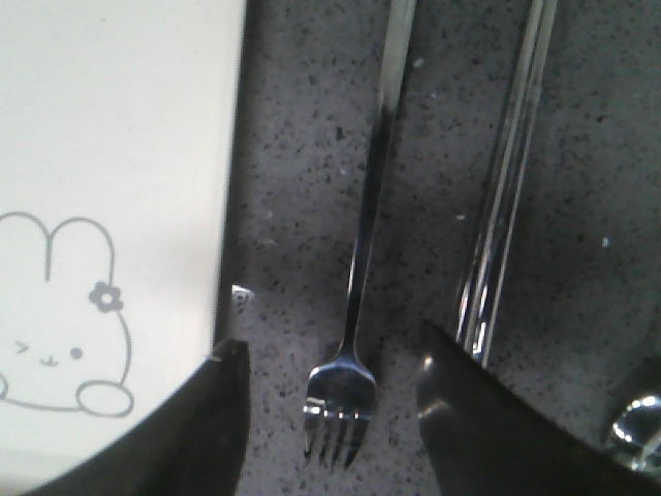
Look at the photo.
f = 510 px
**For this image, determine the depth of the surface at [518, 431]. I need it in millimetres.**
75

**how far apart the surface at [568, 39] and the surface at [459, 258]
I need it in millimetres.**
84

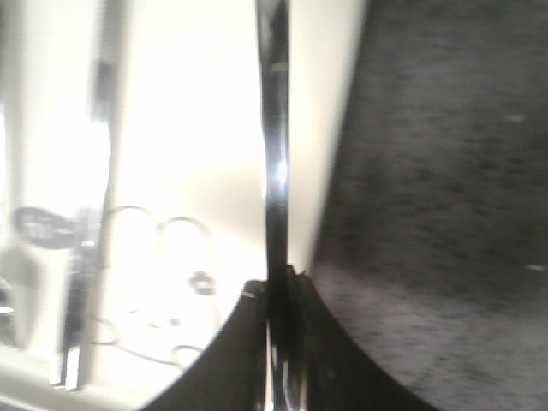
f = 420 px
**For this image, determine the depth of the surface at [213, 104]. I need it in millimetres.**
161

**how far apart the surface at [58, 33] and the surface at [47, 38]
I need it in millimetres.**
5

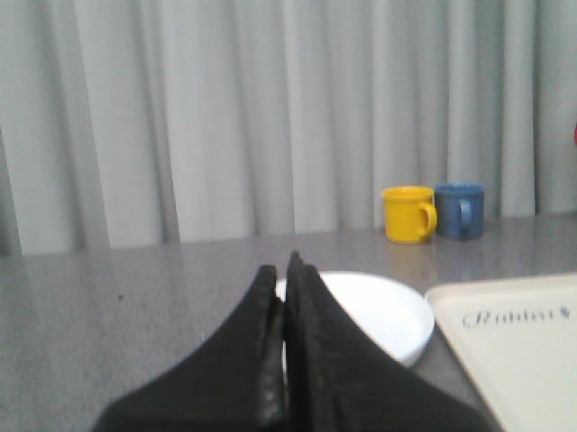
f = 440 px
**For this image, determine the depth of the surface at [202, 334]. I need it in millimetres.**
434

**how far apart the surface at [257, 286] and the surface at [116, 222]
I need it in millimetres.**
694

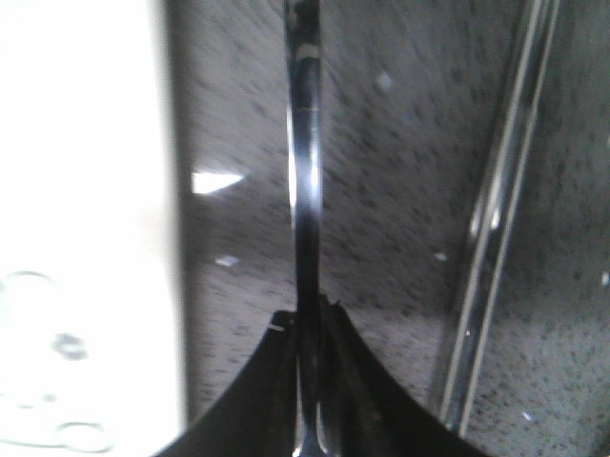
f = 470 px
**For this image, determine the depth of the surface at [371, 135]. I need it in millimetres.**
141

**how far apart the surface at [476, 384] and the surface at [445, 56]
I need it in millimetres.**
111

